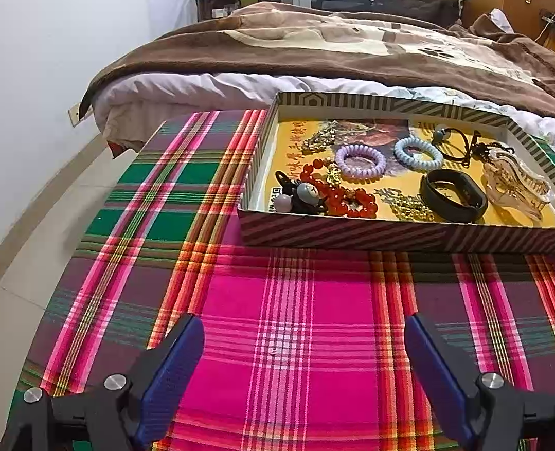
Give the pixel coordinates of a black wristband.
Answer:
(454, 195)

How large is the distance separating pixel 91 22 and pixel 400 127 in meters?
1.621

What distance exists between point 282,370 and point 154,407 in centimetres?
11.2

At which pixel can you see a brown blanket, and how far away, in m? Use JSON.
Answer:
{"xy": [361, 51], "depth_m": 0.832}

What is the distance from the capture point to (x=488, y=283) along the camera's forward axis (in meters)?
0.196

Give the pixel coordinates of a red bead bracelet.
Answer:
[340,195]

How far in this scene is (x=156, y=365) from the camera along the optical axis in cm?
7.8

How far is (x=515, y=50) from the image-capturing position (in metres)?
1.111

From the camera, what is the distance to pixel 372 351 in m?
0.171

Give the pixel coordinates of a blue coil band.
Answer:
(418, 153)

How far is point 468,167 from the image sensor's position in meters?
0.296

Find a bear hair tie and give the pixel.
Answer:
(304,195)

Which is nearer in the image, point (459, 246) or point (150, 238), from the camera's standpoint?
point (459, 246)

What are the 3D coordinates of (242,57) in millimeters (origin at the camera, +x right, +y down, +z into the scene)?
(-98, -427, 726)

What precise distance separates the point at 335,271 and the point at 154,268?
0.135m

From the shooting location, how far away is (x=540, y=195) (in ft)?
0.692

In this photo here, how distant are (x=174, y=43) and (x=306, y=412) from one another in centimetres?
91.1

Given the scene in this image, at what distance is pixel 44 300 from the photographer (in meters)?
0.815

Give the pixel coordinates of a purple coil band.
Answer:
(359, 161)

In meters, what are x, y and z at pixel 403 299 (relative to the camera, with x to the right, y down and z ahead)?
(0.083, 0.050, 0.195)

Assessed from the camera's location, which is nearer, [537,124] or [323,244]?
[323,244]

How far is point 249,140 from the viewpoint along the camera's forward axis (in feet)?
1.166

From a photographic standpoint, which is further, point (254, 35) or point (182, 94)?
point (254, 35)
